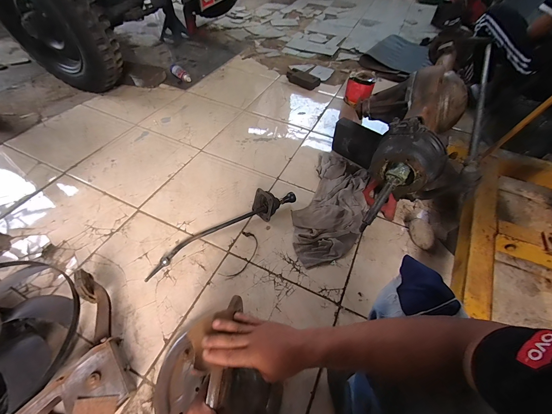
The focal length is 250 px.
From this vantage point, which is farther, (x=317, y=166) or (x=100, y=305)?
(x=317, y=166)

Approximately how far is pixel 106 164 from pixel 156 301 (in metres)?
0.675

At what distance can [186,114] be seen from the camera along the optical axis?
1331mm

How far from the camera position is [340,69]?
1738mm

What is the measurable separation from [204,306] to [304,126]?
993 mm

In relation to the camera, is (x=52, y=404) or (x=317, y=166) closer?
(x=52, y=404)

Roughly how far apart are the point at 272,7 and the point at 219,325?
9.032ft

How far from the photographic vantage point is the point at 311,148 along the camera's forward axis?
1.215 m

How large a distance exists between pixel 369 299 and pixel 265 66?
1545mm

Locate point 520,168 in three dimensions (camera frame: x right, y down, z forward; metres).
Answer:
(0.816, -0.127, 0.846)

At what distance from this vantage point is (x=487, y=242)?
70.3 centimetres

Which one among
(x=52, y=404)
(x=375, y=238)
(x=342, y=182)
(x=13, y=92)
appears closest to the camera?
(x=52, y=404)

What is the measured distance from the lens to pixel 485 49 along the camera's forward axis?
1.131 meters

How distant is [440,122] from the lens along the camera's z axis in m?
0.883

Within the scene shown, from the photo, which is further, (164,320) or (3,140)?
(3,140)

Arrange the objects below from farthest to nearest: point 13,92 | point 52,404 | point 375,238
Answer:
point 13,92 → point 375,238 → point 52,404

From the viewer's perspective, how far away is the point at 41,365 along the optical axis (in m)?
0.578

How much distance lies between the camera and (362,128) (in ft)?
3.563

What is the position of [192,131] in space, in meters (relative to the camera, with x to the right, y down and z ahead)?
(-0.412, -0.375, 1.253)

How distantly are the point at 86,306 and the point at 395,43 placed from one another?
2.386 metres

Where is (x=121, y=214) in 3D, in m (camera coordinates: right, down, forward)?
(-0.575, 0.027, 0.944)

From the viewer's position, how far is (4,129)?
1.143m

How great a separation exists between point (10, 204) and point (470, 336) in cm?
136.0
